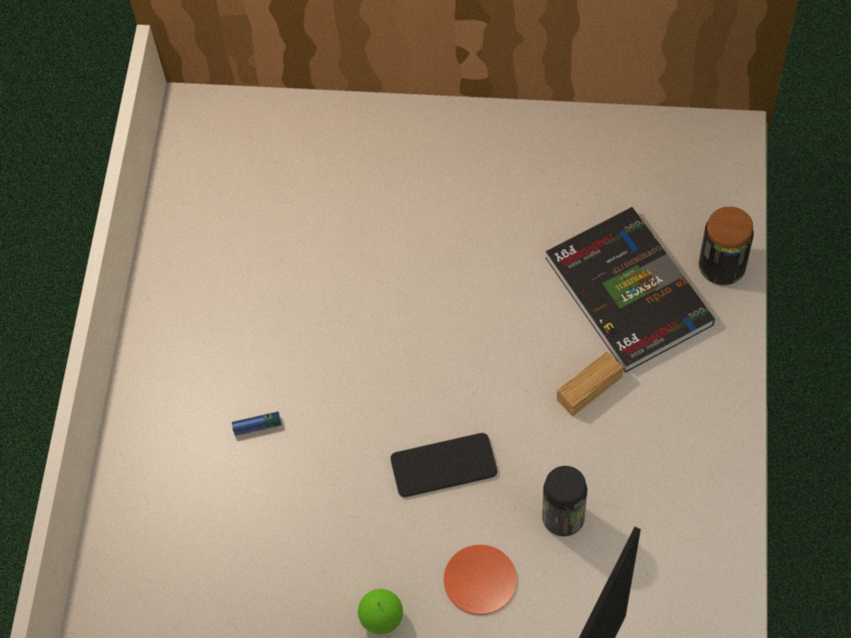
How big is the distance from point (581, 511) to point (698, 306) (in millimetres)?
397

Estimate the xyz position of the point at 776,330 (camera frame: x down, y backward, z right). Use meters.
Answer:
(0.024, -3.587, 0.711)

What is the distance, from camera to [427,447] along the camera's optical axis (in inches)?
100.24

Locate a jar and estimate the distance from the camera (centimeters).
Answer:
[726, 245], 255.9 centimeters

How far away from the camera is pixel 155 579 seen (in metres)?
2.48

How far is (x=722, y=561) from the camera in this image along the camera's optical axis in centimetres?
245.4

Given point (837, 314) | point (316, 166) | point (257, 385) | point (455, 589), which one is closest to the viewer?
point (455, 589)

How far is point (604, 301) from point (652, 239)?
5.18 inches

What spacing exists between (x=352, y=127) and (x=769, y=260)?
1194mm

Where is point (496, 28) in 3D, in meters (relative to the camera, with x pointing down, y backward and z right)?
(-0.440, -2.682, 0.107)

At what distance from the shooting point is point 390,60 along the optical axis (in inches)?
109.33

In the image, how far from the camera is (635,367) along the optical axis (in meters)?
2.60

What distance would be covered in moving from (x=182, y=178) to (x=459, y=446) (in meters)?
0.64

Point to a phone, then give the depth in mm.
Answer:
(443, 464), 2532 mm

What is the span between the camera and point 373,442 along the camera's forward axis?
2563 millimetres

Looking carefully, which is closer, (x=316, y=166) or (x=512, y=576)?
(x=512, y=576)

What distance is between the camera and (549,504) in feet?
7.87

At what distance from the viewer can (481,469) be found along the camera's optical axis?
2.53 m

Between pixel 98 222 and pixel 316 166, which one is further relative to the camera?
pixel 316 166
